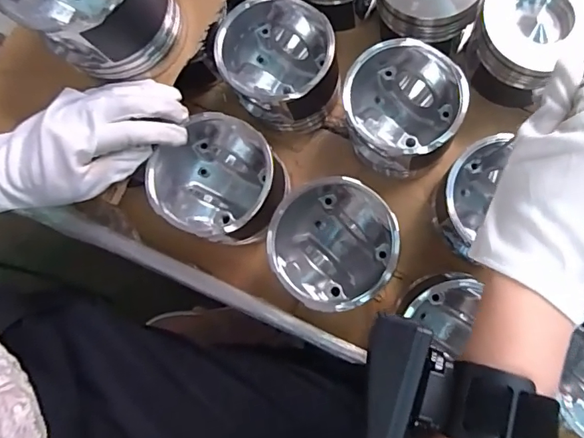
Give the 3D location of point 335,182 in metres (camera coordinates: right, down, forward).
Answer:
(0.040, -0.033, 0.404)

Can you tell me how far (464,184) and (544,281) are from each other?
233 millimetres

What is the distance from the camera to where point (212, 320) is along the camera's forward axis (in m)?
0.752

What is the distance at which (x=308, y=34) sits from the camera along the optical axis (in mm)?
457

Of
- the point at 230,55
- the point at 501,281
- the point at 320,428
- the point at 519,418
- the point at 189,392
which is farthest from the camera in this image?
the point at 230,55

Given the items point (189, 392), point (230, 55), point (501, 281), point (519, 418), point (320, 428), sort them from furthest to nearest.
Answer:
1. point (230, 55)
2. point (189, 392)
3. point (320, 428)
4. point (501, 281)
5. point (519, 418)

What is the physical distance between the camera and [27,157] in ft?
1.368

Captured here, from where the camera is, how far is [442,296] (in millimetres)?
407

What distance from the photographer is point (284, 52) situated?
0.498 m

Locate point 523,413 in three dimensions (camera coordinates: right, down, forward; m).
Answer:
(0.104, 0.087, 0.200)

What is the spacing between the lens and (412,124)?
1.524 feet

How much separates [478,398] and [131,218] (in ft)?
1.370

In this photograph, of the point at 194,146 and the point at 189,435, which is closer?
the point at 189,435

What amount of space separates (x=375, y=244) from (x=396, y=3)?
23.3cm

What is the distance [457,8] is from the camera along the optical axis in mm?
407

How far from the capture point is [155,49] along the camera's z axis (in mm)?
437

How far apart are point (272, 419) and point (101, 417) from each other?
132mm

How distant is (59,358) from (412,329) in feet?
1.045

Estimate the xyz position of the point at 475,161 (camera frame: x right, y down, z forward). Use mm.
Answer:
(176, -55, 419)

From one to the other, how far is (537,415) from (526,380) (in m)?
0.015

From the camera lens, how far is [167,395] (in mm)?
430

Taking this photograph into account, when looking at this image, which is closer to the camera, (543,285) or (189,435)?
(543,285)
